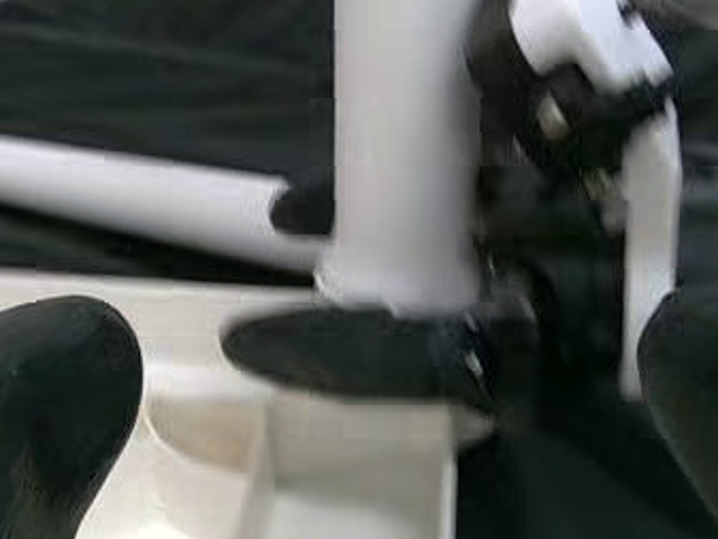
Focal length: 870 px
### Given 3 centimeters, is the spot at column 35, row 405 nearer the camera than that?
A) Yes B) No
B

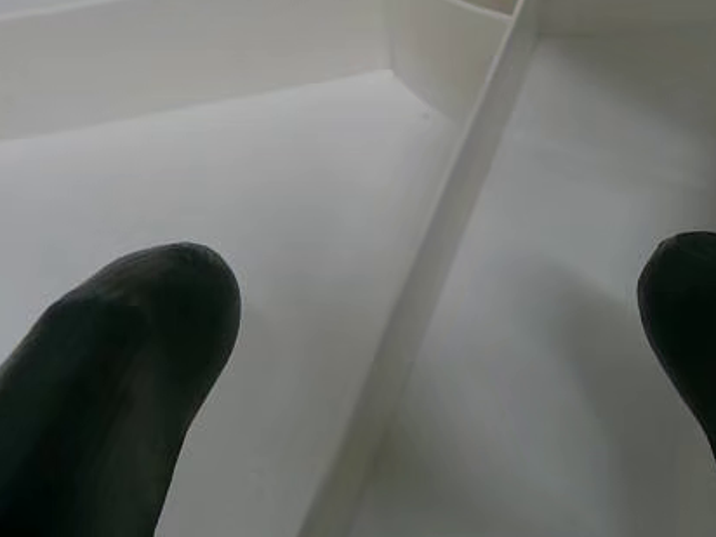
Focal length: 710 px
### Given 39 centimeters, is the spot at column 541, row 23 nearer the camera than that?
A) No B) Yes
B

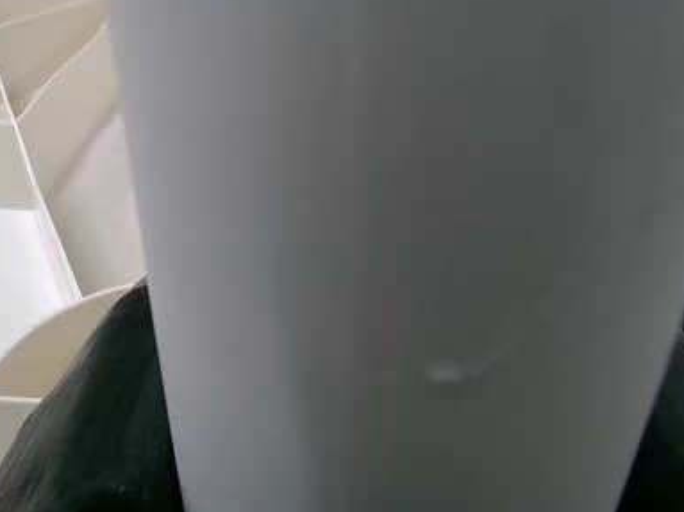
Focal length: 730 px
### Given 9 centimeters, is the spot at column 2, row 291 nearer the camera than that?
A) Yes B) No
B

